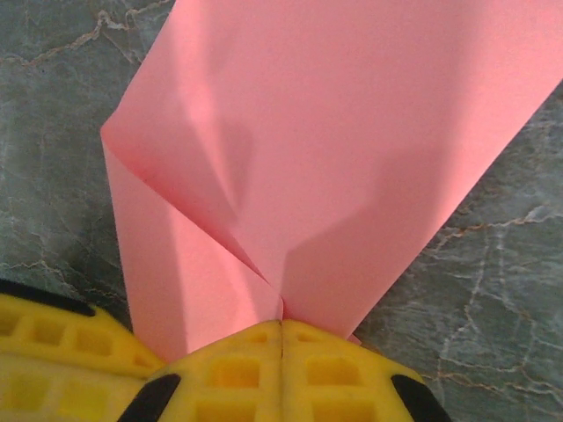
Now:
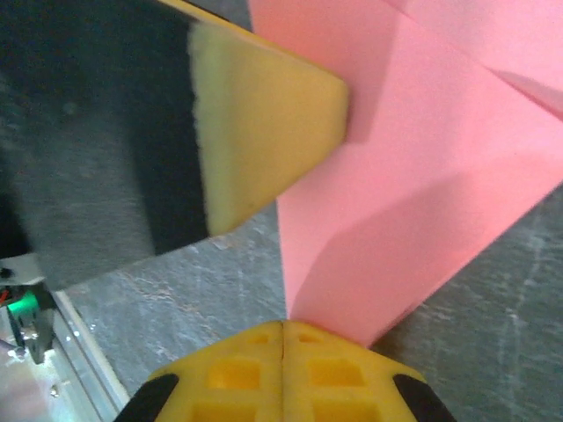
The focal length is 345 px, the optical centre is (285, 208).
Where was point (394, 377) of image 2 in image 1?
on the gripper
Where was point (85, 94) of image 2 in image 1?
out of view
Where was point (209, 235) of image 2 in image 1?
moved
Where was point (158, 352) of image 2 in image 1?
out of view
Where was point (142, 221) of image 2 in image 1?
out of view
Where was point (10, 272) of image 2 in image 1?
out of view
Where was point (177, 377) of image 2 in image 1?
on the gripper
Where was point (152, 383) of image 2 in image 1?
on the gripper
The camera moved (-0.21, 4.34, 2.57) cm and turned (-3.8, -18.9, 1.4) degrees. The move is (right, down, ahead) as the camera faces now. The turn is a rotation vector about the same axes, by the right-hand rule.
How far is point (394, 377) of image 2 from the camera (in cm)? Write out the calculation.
Same point in image 1: it moves with the camera, so can't triangulate
Depth by eye: about 6.3 cm
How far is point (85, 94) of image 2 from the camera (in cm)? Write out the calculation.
Same point in image 1: out of view, so can't triangulate
Depth by eye: about 4.7 cm
